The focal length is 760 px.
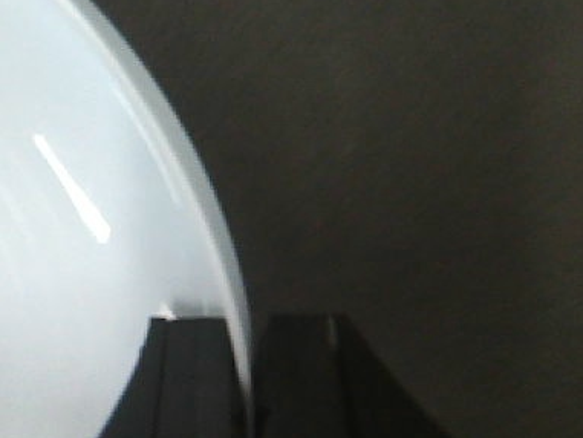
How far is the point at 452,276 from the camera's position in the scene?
9.48 inches

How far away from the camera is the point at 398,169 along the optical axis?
0.816 feet

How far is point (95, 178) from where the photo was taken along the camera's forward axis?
130mm

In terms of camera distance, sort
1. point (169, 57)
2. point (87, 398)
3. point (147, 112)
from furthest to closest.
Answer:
1. point (169, 57)
2. point (87, 398)
3. point (147, 112)

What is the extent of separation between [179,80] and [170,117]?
148 millimetres

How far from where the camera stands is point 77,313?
13.8cm

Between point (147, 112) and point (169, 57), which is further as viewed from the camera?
point (169, 57)

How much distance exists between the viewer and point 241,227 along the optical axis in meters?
0.250

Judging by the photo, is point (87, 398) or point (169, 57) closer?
point (87, 398)

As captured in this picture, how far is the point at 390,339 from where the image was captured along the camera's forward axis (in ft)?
0.785

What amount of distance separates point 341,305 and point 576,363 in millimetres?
70

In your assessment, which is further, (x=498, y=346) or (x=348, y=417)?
(x=498, y=346)

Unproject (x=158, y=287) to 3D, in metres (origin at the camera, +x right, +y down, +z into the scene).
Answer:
(-0.023, 0.012, 0.129)

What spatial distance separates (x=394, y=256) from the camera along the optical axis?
24.4cm

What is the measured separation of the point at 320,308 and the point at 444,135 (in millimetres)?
69

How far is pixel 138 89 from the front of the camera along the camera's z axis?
0.119 meters

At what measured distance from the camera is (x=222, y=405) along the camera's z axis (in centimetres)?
9.1

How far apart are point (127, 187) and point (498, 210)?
0.148m

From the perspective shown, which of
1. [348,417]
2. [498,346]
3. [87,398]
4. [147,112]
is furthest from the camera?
[498,346]

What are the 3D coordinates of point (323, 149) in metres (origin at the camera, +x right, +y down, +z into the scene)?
(0.011, -0.023, 0.253)

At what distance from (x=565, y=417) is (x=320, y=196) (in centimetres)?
9.7

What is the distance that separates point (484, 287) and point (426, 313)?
19 mm

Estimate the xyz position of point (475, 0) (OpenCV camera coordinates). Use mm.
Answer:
(62, -74, 257)
